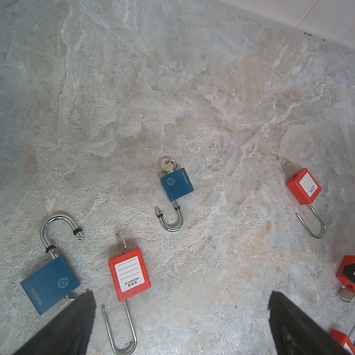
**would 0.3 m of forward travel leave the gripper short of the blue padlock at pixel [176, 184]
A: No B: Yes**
A: No

